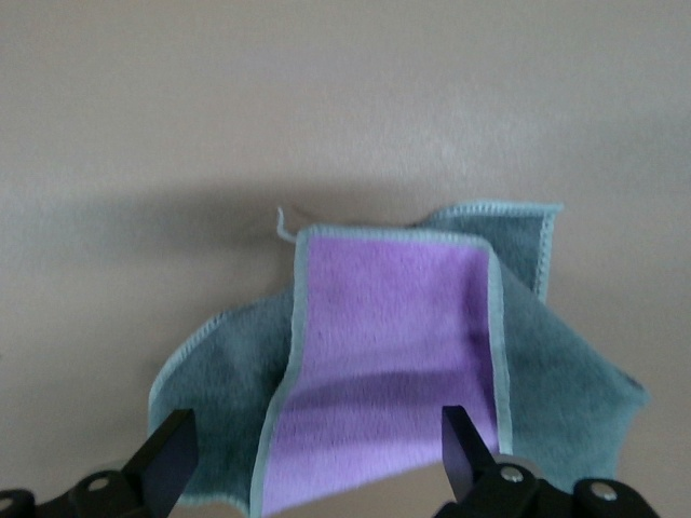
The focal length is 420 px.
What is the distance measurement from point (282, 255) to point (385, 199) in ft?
0.169

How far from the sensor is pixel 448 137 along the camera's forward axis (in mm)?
176

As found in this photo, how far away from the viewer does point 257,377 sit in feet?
0.584

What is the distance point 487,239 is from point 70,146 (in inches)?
7.23

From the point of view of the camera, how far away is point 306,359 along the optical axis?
17.1cm

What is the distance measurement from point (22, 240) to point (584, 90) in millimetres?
252

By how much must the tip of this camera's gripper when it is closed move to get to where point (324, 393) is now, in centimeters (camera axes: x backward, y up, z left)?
(-1.0, 0.4, -0.1)

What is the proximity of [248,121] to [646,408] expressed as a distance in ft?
0.733

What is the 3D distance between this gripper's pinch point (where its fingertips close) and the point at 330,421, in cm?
1.4

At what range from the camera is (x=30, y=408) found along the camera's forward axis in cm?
19.6

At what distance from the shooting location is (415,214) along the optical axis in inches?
7.14

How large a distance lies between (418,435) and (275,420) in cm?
6.0

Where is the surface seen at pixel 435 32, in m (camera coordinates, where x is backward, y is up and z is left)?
(-0.170, 0.093, -0.036)

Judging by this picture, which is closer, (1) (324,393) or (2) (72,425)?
(1) (324,393)

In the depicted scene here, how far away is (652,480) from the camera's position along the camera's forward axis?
0.200 m

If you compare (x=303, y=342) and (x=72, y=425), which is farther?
(x=72, y=425)

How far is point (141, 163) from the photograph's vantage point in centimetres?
17.8

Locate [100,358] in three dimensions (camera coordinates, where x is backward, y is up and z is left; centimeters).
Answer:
(-19.2, -4.6, 11.5)

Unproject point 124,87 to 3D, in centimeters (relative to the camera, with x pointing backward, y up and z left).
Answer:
(-17.4, 7.3, 9.4)

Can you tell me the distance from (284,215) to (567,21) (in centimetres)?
14.1

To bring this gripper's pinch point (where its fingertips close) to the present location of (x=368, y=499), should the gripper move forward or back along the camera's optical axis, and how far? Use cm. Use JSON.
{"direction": "forward", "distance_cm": 3.8}

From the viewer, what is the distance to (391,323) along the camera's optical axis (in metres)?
0.172

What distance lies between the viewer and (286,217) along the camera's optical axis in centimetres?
18.2

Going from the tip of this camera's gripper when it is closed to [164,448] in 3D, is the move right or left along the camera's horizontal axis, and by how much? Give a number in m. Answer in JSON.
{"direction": "left", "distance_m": 0.044}
